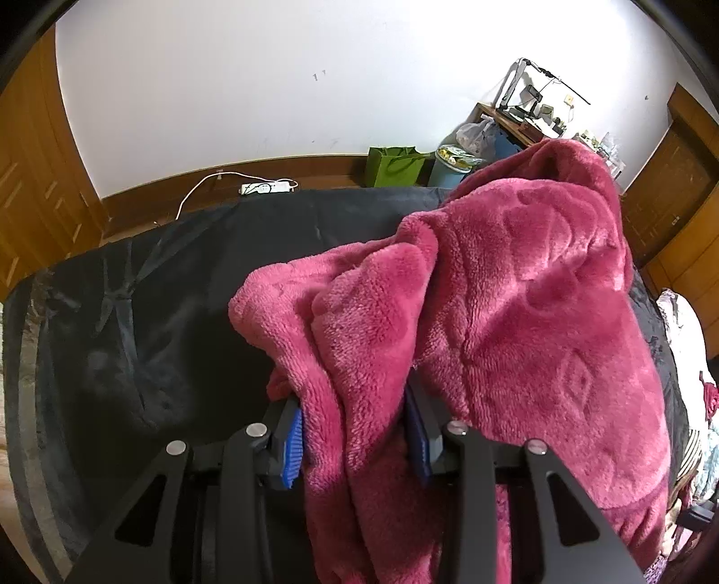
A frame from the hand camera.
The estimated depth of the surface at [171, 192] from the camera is 103 cm.
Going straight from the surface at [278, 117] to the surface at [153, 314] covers 115 cm.
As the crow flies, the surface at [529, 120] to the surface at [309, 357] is 171 cm.
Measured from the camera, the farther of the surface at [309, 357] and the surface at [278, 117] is the surface at [278, 117].
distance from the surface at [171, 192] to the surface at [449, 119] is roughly 148 cm
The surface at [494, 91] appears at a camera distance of 104 cm.
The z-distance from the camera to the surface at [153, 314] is 19 cm.
